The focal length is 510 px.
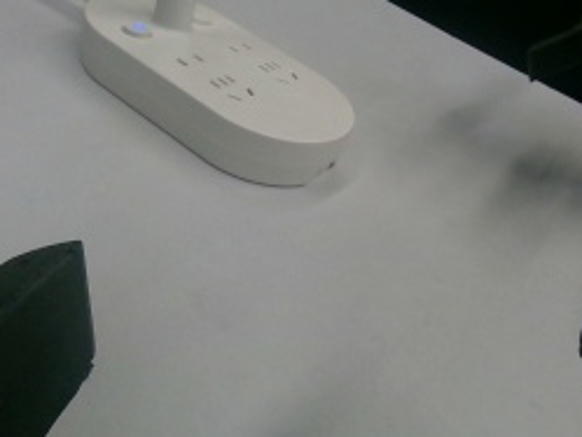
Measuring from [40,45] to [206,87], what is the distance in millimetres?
118

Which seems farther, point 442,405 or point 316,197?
point 316,197

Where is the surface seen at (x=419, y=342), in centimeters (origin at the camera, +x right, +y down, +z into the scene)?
(5.7, 5.5, 22.3)

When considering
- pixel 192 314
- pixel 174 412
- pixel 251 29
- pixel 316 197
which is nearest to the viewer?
pixel 174 412

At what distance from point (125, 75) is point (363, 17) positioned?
0.33 metres

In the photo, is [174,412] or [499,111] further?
[499,111]

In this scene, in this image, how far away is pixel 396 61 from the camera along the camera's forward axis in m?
0.47

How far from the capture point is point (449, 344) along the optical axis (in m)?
0.23

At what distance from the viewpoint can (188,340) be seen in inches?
7.41

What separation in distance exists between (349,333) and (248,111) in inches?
4.83

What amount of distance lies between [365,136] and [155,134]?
144 millimetres

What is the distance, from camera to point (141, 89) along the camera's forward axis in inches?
10.73

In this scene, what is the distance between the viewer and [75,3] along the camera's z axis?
1.167 ft

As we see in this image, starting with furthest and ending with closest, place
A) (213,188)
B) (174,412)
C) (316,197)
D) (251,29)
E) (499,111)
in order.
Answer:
(499,111), (251,29), (316,197), (213,188), (174,412)

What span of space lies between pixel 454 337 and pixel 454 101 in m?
0.27

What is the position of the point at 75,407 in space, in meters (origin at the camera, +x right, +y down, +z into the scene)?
(-0.067, 0.059, 0.158)

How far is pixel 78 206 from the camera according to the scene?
0.22 metres

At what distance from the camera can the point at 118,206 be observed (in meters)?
0.23

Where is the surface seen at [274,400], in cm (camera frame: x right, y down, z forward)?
(-0.6, 6.5, 18.1)

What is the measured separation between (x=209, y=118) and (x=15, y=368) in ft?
0.66

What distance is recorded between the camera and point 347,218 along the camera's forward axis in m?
0.27

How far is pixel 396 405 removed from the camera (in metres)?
0.20

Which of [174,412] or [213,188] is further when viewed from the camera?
[213,188]
